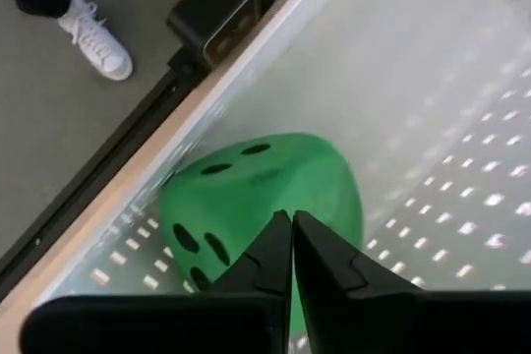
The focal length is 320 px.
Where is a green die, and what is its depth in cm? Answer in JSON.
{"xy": [274, 172], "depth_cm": 13.6}
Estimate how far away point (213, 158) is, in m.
0.163
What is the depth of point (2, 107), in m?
0.632
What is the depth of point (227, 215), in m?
0.134
